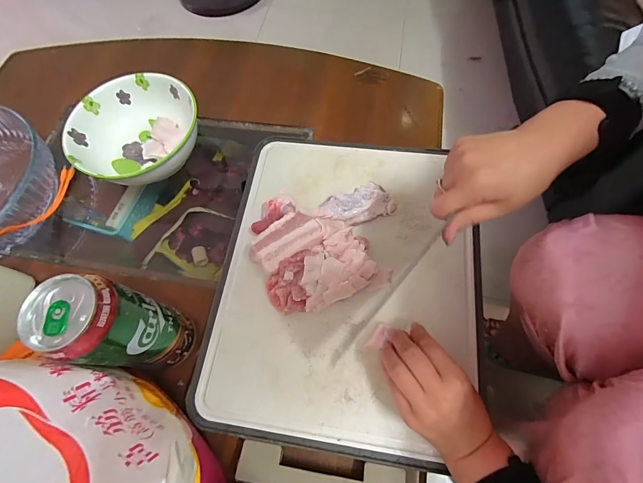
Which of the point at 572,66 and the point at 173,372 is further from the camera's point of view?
the point at 572,66

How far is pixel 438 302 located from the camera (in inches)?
13.84

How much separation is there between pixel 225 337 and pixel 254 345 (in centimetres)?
3.3

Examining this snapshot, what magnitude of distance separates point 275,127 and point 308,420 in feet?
1.31

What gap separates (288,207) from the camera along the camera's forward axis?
1.263 feet

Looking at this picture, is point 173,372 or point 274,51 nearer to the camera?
point 173,372

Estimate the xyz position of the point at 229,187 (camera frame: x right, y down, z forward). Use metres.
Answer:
(-0.161, -0.094, 0.557)

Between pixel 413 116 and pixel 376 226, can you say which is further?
pixel 413 116

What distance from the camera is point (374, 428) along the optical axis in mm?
314

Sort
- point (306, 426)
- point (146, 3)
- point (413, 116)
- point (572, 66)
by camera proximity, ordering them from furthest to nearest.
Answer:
point (146, 3) → point (572, 66) → point (413, 116) → point (306, 426)

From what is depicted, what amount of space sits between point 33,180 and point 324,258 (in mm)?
407

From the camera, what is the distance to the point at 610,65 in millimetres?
262

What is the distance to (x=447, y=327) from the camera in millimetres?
341

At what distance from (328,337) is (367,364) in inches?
1.92

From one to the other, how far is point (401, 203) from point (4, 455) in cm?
39.4

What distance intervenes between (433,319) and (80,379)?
317 millimetres

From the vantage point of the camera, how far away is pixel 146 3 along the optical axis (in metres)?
1.40

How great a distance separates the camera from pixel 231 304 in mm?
366

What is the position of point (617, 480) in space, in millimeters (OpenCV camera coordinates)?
(151, 122, 163)

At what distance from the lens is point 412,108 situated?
20.65 inches

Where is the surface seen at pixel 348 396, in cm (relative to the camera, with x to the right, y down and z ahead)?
(2.7, 15.9, 32.8)

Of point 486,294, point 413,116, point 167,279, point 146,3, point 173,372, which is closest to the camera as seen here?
point 173,372

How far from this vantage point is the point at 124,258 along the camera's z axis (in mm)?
578
